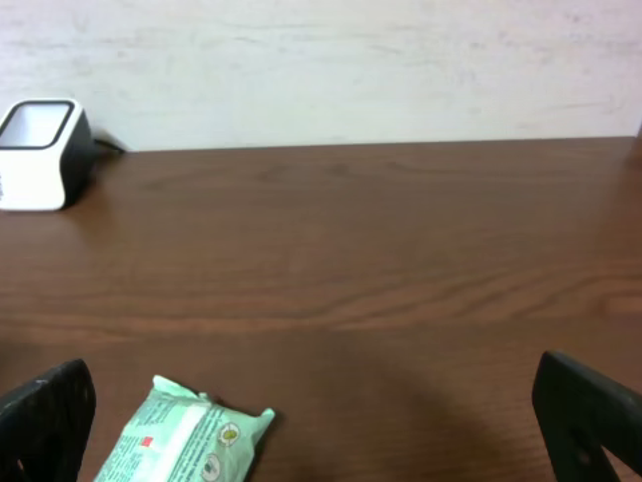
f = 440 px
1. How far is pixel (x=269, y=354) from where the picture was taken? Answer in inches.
Somewhere near 12.2 inches.
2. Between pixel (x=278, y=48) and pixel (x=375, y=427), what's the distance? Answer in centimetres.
Close to 45.2 centimetres.
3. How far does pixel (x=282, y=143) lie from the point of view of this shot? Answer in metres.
Estimated at 0.605 metres.
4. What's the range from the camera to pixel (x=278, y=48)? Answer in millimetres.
Estimated at 535 millimetres.
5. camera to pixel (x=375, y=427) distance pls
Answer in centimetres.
I'd say 26.4 centimetres.
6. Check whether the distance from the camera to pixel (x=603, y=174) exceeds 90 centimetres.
No.
